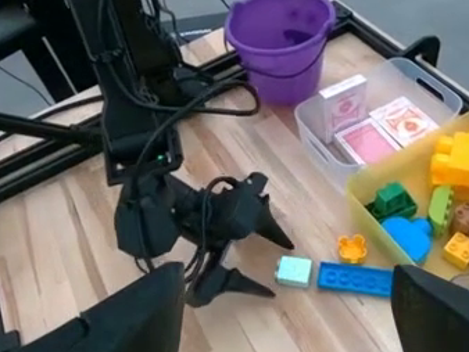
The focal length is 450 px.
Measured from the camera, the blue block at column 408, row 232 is 54.6 cm away.
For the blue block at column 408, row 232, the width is 5.6 cm.
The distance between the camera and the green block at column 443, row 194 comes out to 56.9 cm.
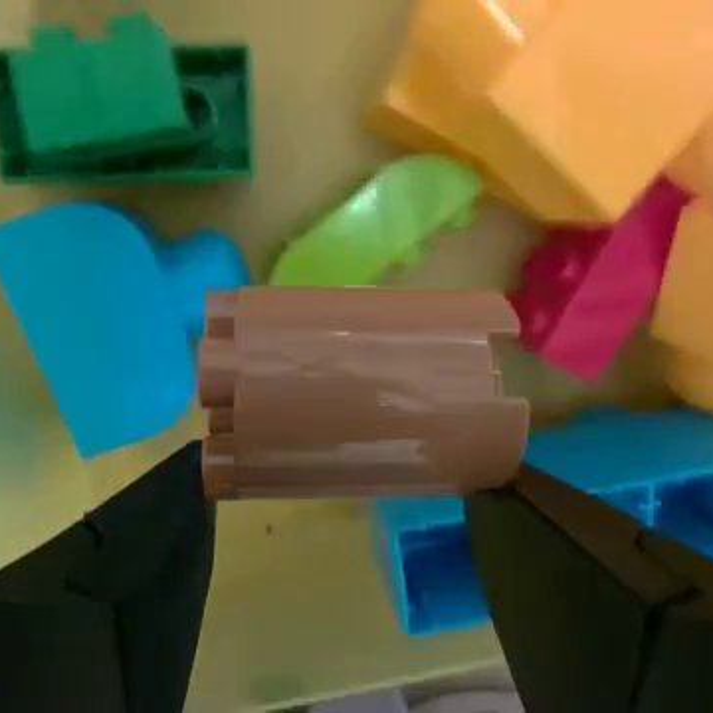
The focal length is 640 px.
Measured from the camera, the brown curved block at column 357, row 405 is 8.4 cm away.
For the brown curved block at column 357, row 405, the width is 2.8 cm.
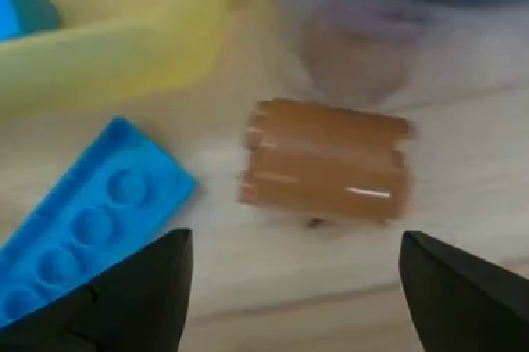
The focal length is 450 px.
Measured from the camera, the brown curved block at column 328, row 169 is 11.6 cm away.
